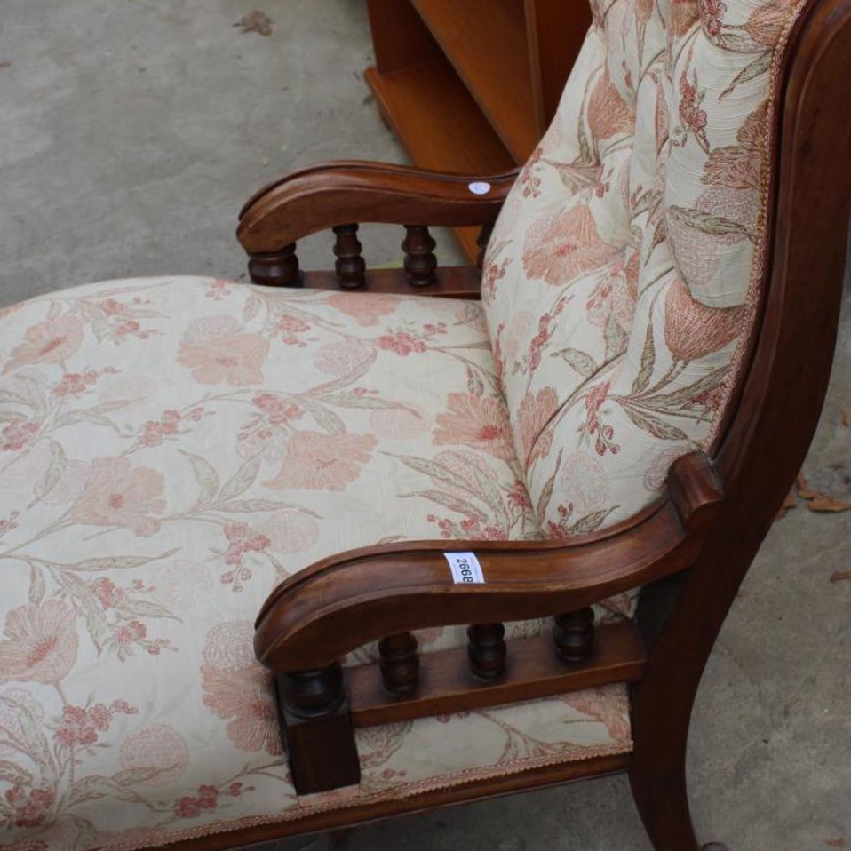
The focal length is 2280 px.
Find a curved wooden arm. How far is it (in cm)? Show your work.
Pixel: (504, 589)
Edge pixels: (255, 633), (715, 513)
Size in pixels = sqrt((715 - 255)**2 + (633 - 513)**2) = 475 px
Physical size ~ 35.0 cm
Distance from the camera = focal length * physical size / size in pixels = 2280 * 35.0 / 475 = 168.0 cm
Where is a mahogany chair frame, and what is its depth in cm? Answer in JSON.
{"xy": [548, 570], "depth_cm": 169.5}
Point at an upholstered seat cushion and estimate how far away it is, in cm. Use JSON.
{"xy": [190, 544], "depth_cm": 185.2}
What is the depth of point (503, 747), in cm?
180.7
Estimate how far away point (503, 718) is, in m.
1.791
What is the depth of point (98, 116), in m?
3.206
